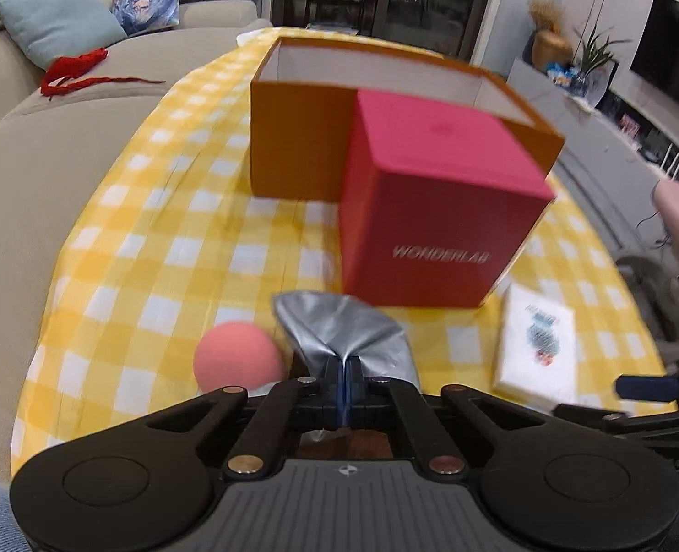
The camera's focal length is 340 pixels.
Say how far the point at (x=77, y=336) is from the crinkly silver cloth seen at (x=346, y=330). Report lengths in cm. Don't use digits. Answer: twenty centimetres
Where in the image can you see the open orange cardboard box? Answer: (x=300, y=152)
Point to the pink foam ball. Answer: (x=238, y=356)
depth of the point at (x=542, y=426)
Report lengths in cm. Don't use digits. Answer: six centimetres
